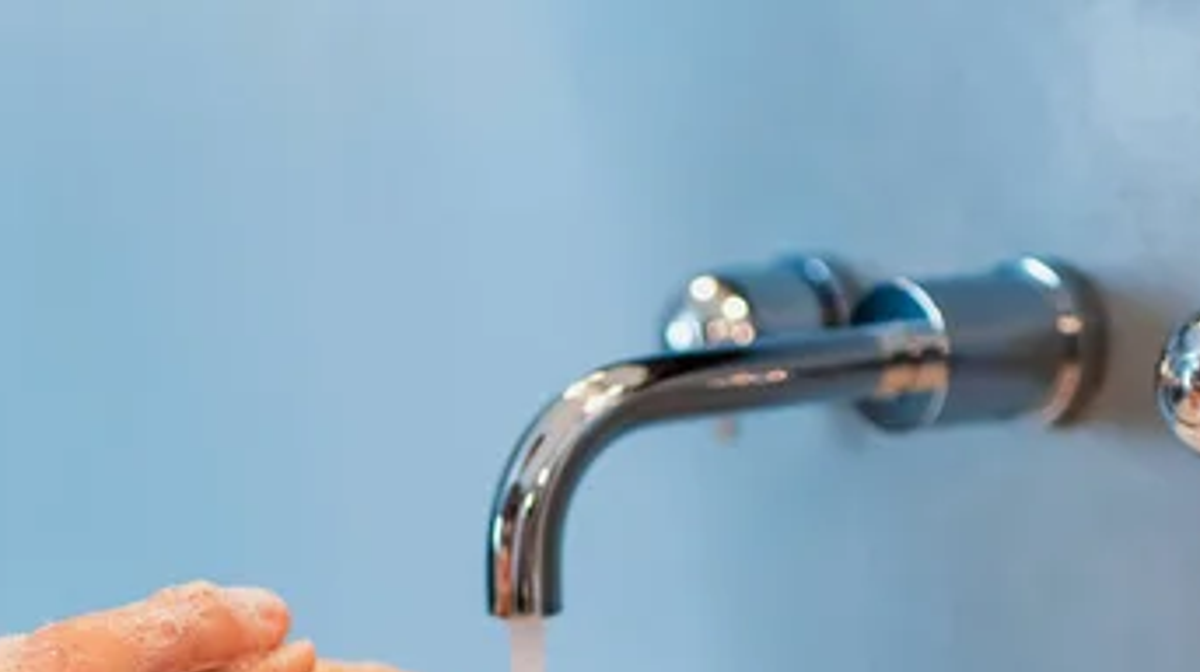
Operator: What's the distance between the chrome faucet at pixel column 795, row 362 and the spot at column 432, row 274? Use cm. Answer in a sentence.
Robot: A straight line from the chrome faucet at pixel column 795, row 362 to the spot at column 432, row 274 would be 29.4 centimeters long.
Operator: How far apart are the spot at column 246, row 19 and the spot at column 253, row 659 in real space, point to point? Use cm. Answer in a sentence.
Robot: The segment joining the spot at column 246, row 19 and the spot at column 253, row 659 has a length of 43.4 centimeters.
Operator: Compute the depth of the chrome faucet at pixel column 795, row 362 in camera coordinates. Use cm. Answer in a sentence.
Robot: Relative to the camera, the chrome faucet at pixel column 795, row 362 sits at a depth of 85.1 centimeters.
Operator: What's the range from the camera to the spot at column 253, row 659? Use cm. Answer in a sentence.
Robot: From the viewpoint of this photo, the spot at column 253, row 659 is 82.7 centimeters away.
